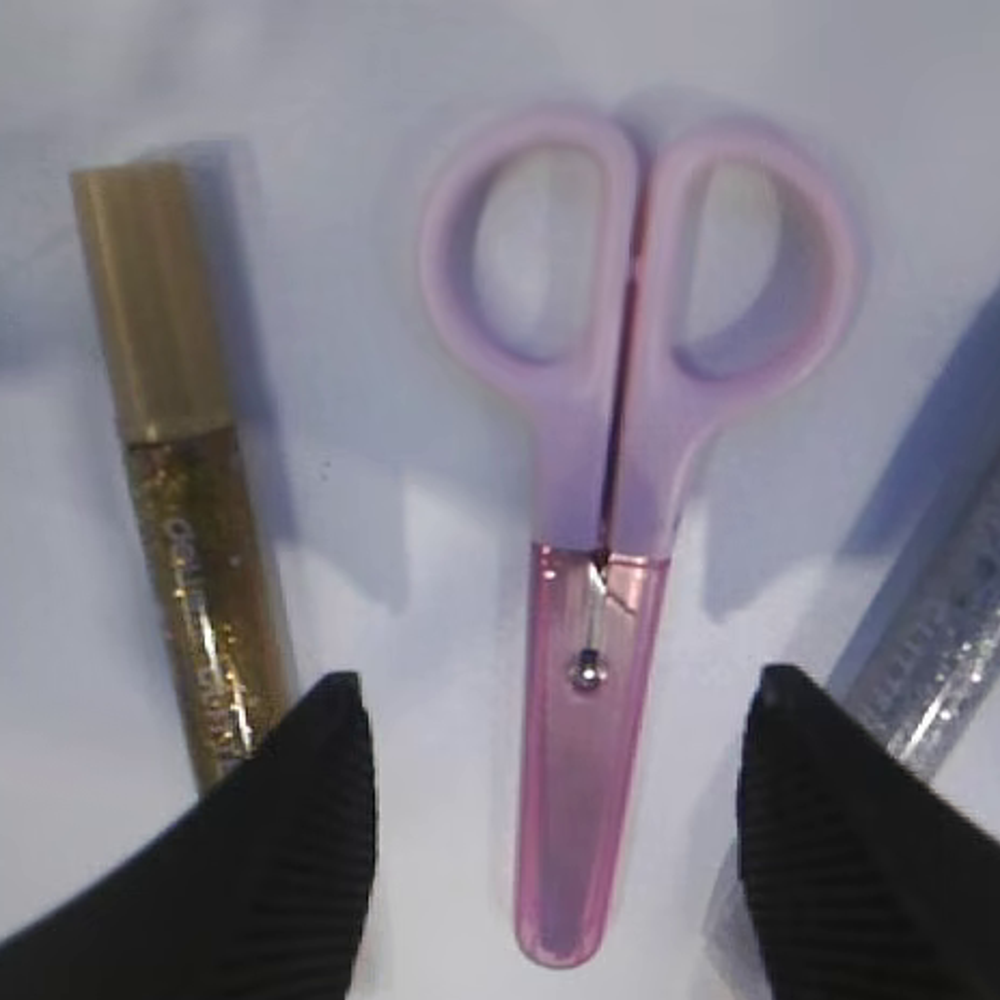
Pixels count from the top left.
What three-part shift, in the hand's frame, reaches the gold glue located at (192, 542) in inches? Return JSON. Use signs: + is right and down and forward.
Answer:
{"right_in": -1.8, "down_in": -0.4, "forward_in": 0.9}
The pink scissors located at (610, 496), left or right of the fingertips, and how much in inches? Return JSON. Use signs: + is right.
Answer:
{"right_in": 0.3}
Please tell me if, in the camera image, the end effector must shift up or down to be aimed at the pink scissors located at (610, 496). Return JSON.
Answer:
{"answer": "up"}
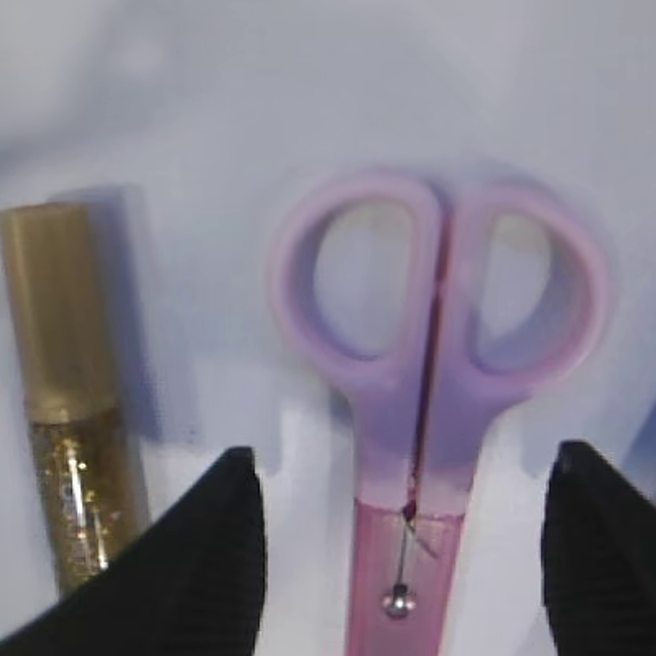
What three-part shift, in the hand's frame, reaches the gold glue tube located at (71, 405) in inches? Return JSON. Count right and down and forward as positive.
Answer:
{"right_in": -2.0, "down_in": -0.3, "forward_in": 0.3}
